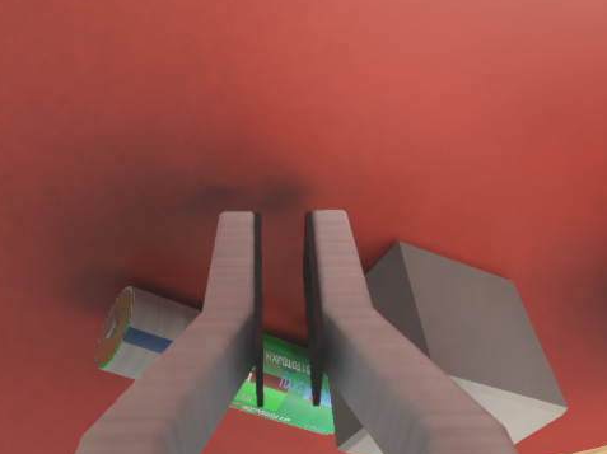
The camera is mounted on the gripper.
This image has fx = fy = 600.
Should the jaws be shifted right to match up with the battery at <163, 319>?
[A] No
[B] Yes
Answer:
A
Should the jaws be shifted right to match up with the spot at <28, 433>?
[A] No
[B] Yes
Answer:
A
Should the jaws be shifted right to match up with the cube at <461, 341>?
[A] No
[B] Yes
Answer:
B
